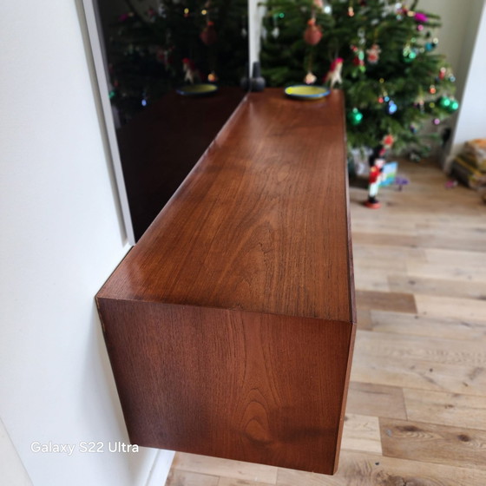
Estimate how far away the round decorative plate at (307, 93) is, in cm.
208.6
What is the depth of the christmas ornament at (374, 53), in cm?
222.5
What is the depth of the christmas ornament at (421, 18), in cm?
225.6
